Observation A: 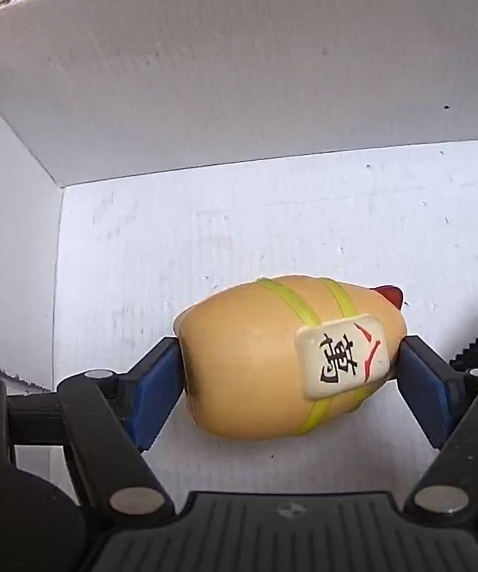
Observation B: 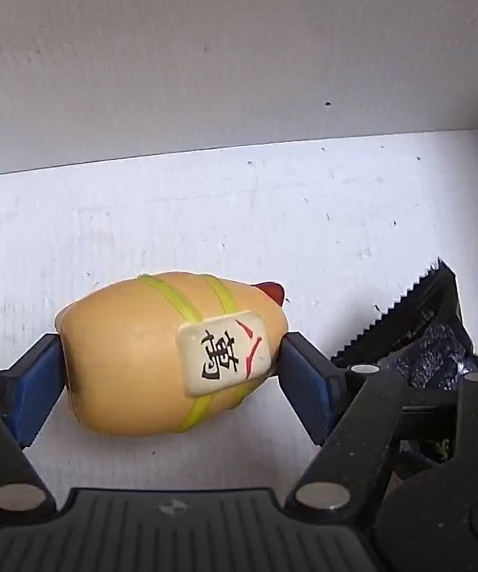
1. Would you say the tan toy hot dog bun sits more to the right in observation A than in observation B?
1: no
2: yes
2
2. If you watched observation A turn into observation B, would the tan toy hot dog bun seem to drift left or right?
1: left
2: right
1
